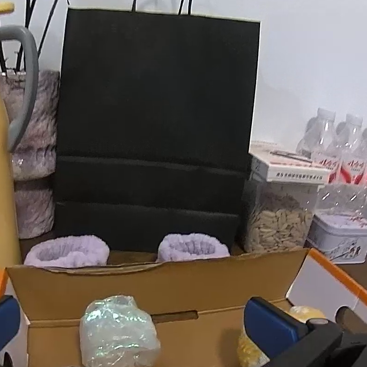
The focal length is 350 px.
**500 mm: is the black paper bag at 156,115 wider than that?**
No.

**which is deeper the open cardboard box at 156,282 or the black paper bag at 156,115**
The black paper bag.

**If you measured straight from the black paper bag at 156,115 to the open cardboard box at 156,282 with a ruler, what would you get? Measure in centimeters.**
21.8 cm.

